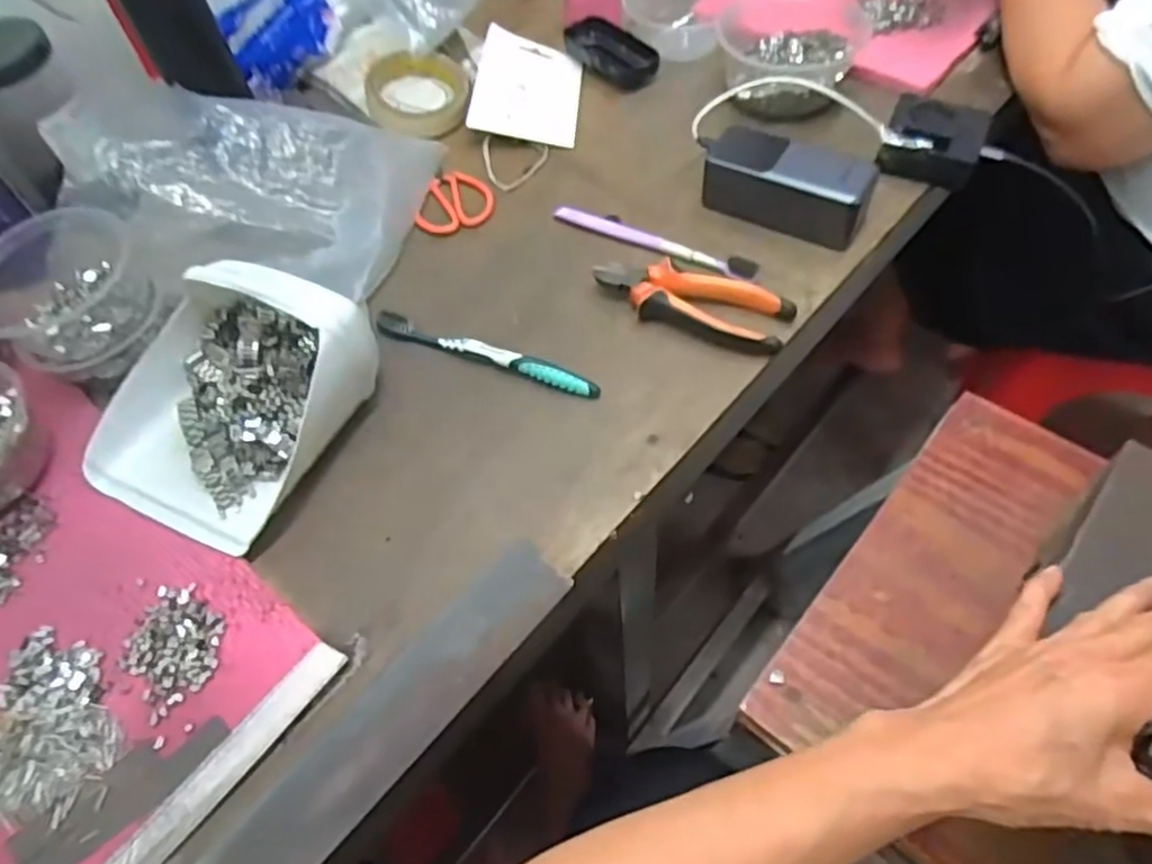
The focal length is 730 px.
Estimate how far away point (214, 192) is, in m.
0.555
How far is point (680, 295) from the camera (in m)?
0.543
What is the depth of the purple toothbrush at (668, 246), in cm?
60.3
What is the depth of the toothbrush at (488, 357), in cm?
54.3
